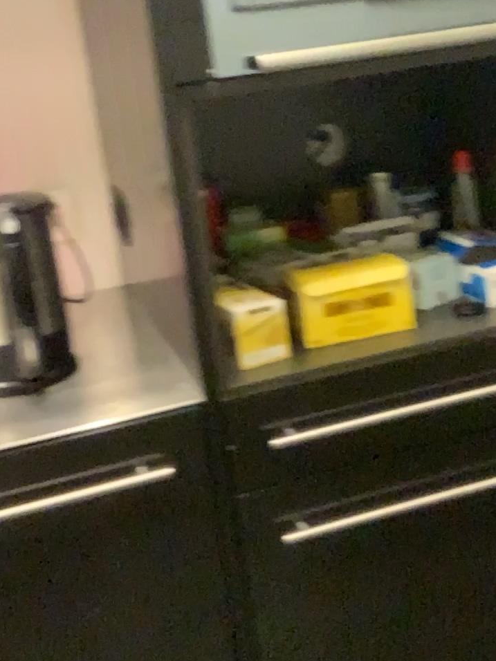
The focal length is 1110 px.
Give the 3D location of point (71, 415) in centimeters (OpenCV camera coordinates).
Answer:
(-21, 10, 136)

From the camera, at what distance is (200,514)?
4.60 ft

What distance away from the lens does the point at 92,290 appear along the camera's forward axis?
1839mm

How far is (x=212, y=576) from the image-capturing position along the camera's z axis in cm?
143

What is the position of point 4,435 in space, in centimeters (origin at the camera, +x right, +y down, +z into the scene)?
(-28, 12, 134)

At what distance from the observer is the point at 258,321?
1.42 metres

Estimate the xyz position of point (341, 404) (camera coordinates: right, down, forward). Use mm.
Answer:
(117, 93, 1408)

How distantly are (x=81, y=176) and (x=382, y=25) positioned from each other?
2.33ft

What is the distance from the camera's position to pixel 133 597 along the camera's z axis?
1.41m

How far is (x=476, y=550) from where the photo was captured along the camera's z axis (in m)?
1.53

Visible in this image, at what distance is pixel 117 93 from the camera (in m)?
1.64

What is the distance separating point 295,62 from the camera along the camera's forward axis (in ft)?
4.16

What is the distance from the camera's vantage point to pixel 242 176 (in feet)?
6.11
